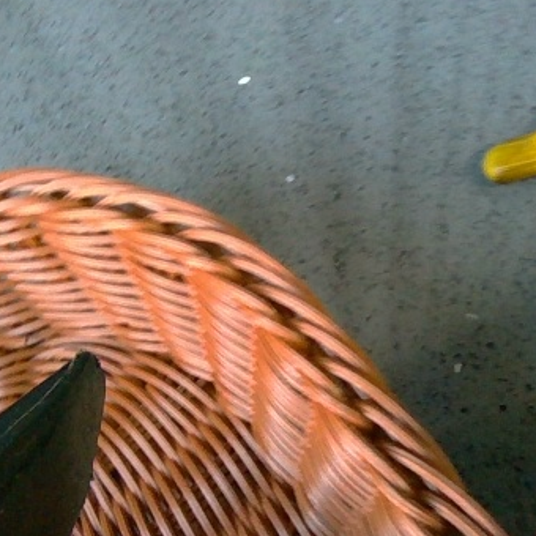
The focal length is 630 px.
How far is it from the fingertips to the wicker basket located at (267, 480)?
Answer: 4.5 inches.
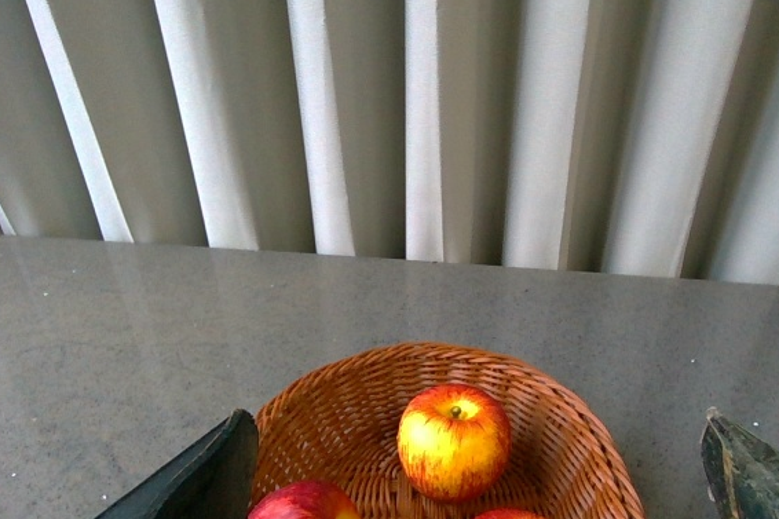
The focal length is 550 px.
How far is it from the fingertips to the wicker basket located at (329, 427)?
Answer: 12.4 inches.
